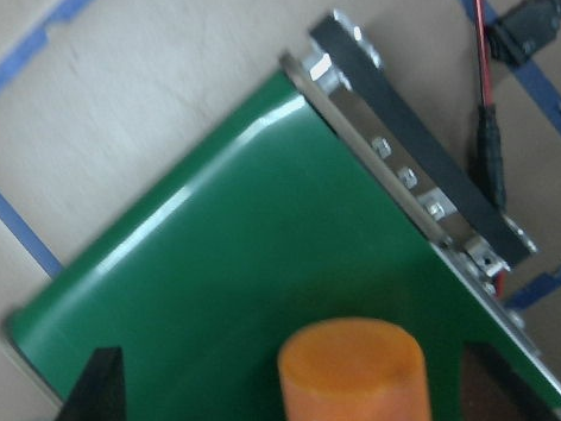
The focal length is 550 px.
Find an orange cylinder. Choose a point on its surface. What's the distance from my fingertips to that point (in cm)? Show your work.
Where the fingertips would meet: pixel (287, 356), depth ≈ 16.0 cm
Orange cylinder: pixel (353, 371), depth ≈ 16.9 cm
Forward = object depth - fingertip depth = 16.9 - 16.0 = 0.9 cm
Right of the fingertips ≈ 2.1 cm
Down from the fingertips ≈ 0.8 cm
Straight-line distance = √(forward² + right² + down²) = √(0.9² + 2.1² + 0.8²) = 2.4 cm
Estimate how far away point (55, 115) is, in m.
0.274
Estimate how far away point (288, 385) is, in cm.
17.6
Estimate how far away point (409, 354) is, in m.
0.170
